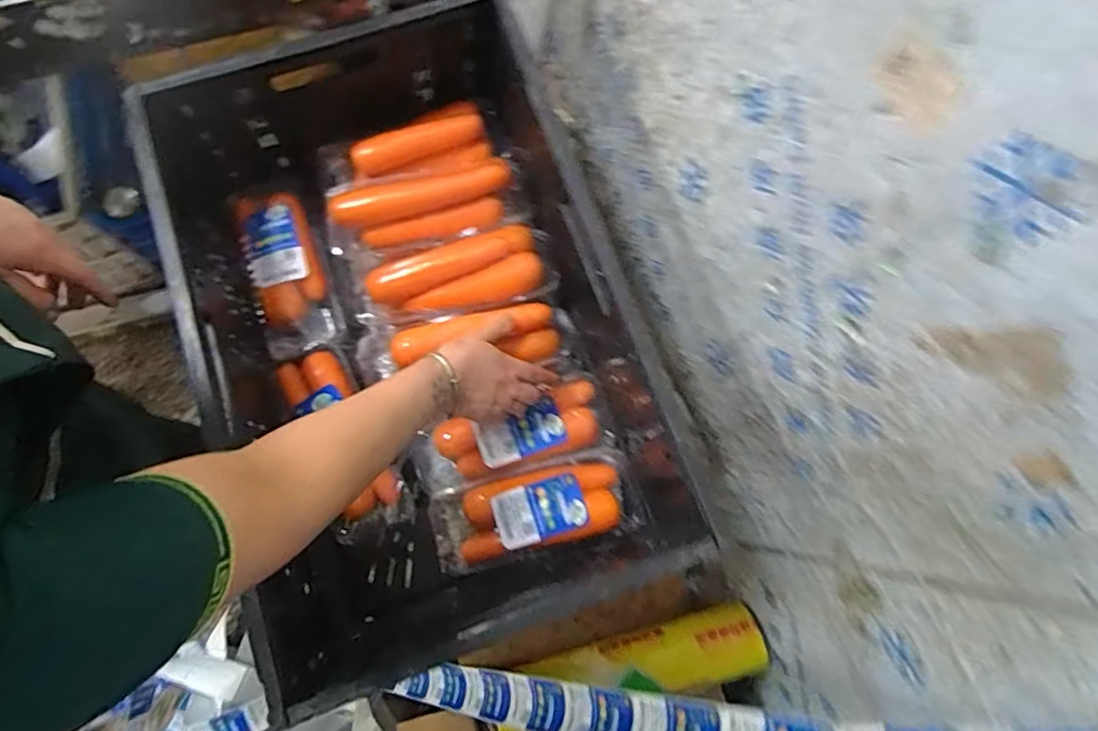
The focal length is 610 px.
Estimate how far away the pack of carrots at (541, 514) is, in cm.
70.4
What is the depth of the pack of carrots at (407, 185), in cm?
72.6
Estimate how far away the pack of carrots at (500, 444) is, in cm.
71.3
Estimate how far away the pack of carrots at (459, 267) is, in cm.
70.1
